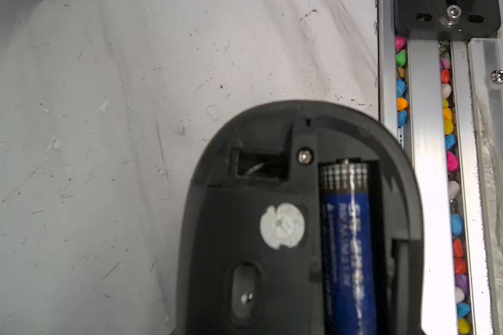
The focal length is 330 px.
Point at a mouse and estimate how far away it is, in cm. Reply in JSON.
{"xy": [295, 234], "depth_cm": 7.7}
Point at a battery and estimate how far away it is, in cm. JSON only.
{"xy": [348, 255], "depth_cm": 7.8}
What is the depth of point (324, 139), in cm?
8.3
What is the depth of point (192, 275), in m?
0.077
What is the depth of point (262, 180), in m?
0.081
